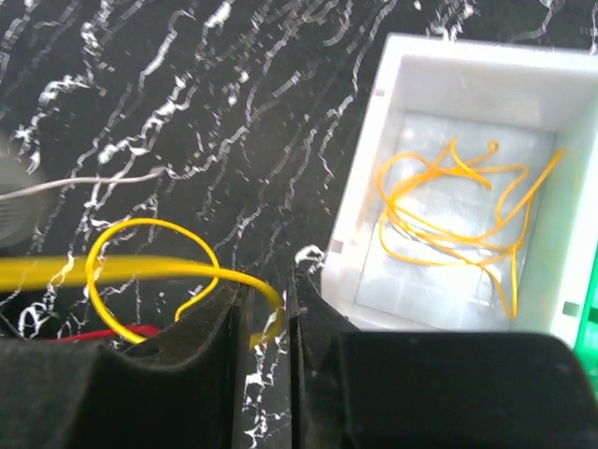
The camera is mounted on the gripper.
Would you say pixel (253, 379) lies more than 200 millimetres from where the camera is? Yes or no?
=> Yes.
What's the camera's distance to pixel (270, 107)?
=> 332 millimetres.
Based on this photo, what's the distance between pixel (487, 221) and pixel (270, 107)?
=> 186 millimetres.
